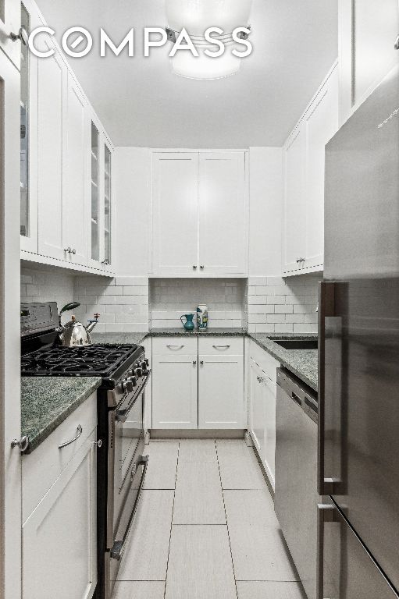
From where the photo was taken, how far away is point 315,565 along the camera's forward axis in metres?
1.41

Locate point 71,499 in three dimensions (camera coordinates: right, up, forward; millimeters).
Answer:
(-404, -632, 1273)

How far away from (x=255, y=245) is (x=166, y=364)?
4.35ft

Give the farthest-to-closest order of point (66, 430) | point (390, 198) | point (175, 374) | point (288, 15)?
point (175, 374) → point (288, 15) → point (66, 430) → point (390, 198)

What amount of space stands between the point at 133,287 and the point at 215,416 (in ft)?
4.48

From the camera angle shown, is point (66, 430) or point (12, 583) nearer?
point (12, 583)

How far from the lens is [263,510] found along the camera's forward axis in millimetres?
2320

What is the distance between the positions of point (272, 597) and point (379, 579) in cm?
101

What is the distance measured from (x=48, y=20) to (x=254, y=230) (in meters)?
2.23

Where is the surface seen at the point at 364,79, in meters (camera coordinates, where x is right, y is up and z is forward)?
(0.44, 0.59, 1.09)

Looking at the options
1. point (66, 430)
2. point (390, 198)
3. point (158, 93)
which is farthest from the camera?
point (158, 93)

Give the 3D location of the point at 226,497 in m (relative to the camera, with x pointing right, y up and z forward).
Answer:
(0.16, -1.21, 2.47)

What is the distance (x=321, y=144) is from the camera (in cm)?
240

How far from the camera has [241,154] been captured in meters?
3.63

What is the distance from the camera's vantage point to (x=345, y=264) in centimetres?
104

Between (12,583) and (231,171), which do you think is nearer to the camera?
(12,583)

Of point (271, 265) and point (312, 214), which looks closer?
point (312, 214)

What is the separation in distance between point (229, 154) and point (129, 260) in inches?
51.7

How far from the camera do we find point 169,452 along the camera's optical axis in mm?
3172

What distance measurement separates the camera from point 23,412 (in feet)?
3.75

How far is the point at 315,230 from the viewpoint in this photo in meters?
2.53

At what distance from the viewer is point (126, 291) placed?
3.71 m

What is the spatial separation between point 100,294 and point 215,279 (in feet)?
3.69
